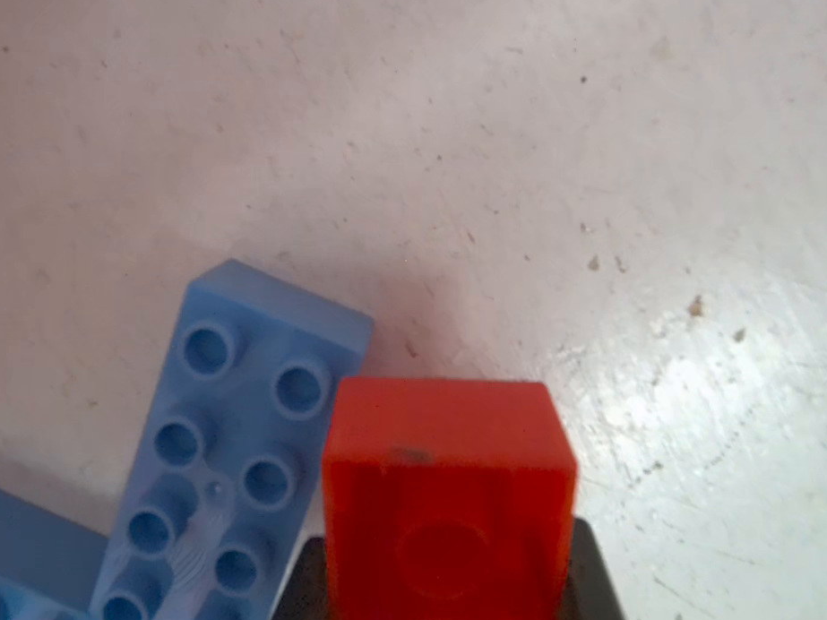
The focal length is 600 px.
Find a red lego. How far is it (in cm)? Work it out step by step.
Location: (447, 456)
Edges: (329, 580), (564, 580)
Span in the image = 564 - 329 = 235 px
True span ~ 2.9 cm
Distance = focal length * true span / span in the image = 600 * 2.9 / 235 = 7.4 cm
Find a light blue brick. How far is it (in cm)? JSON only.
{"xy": [268, 344], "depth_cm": 10.1}
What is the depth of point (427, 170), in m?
0.113
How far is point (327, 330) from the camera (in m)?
0.103
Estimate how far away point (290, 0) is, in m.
0.111
